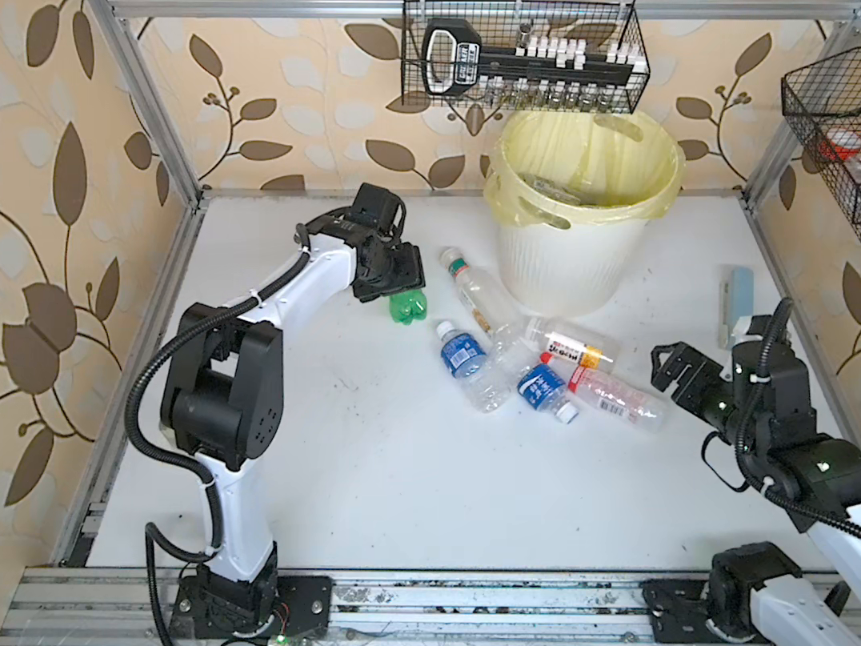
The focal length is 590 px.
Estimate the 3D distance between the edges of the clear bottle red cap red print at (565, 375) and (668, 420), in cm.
15.9
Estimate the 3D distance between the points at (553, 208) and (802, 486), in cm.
42.8
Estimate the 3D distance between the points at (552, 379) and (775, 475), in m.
0.38
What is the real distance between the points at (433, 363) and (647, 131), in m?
0.51
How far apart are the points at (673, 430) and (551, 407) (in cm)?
18.7
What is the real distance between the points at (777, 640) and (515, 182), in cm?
60.2
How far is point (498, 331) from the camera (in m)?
0.95
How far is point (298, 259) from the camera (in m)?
0.62
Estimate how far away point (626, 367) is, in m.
0.97
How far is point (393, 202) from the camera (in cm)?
79.4
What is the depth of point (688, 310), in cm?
105.4
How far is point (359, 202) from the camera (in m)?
0.77
